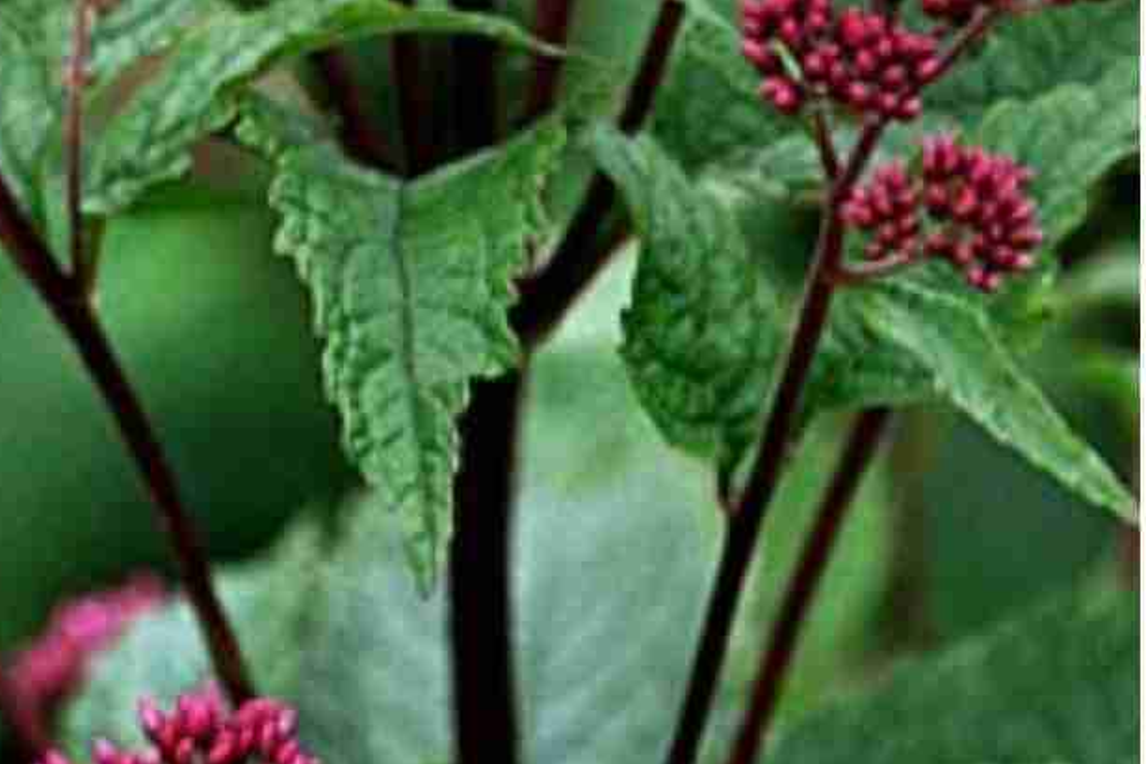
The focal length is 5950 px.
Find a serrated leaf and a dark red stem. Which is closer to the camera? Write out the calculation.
Serrated leaf: at (411, 303), depth ≈ 57.9 cm
Dark red stem: at (794, 623), depth ≈ 66.9 cm
Compare the depths: 57.9 < 66.9
Closer to the camera: serrated leaf
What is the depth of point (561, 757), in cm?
73.7
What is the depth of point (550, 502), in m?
0.810
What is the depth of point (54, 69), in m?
0.649
